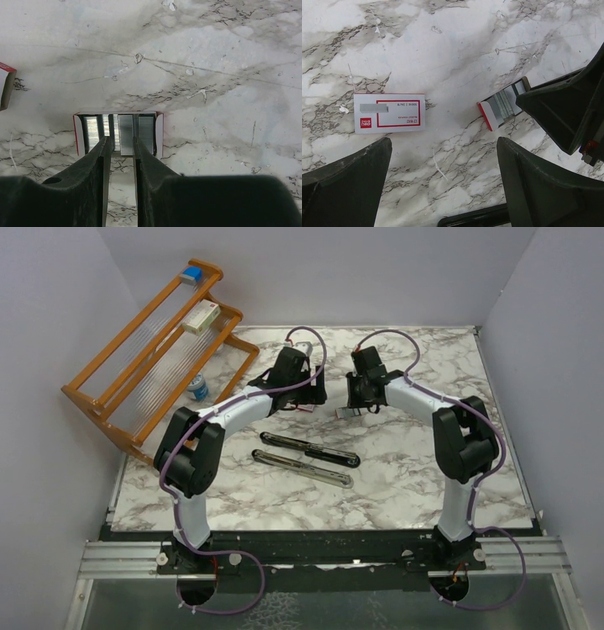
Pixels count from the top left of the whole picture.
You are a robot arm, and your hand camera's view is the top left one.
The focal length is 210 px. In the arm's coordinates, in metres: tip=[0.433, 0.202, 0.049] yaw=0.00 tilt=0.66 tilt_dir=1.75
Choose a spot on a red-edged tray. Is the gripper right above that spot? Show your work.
Red-edged tray: pixel (78, 134)
Going straight down, the gripper lands at: (127, 130)
Error right in the picture: about -0.044 m
Error up in the picture: about -0.006 m
Picture right, in the arm's axes = (cos(yaw), sin(yaw)) = (cos(0.00), sin(0.00)) = (1.000, 0.000)
Picture up, in the arm's axes = (-sin(yaw), cos(yaw)) = (0.000, 1.000)
Move = error right * picture right + error up * picture up = -0.044 * (1.000, 0.000) + (-0.006) * (0.000, 1.000) = (-0.044, -0.006) m
New position = tip + move = (0.433, 0.202) + (-0.044, -0.006) = (0.389, 0.196) m
Distance to move = sqrt((-0.044)^2 + (-0.006)^2) = 0.044 m
Lined up (within 0.02 m)? 0.044 >= 0.02, so no
